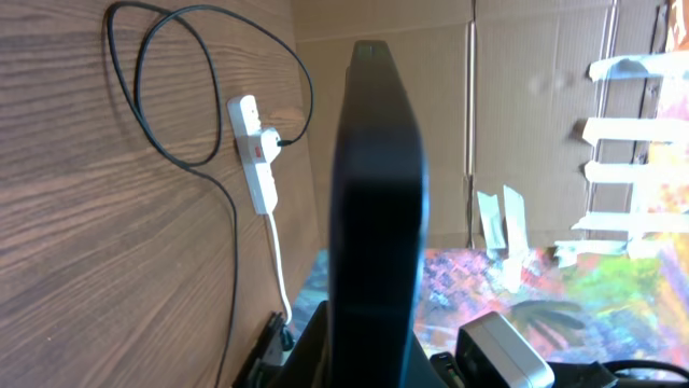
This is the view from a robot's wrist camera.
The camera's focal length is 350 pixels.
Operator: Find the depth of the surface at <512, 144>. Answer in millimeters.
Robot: 889mm
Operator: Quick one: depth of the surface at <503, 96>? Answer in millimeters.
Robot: 862mm
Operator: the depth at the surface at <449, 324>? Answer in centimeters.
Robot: 109.0cm
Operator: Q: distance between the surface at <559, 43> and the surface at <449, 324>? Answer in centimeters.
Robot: 82.8cm
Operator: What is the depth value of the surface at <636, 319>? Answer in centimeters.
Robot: 97.8cm
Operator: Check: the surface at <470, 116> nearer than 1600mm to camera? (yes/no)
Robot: yes
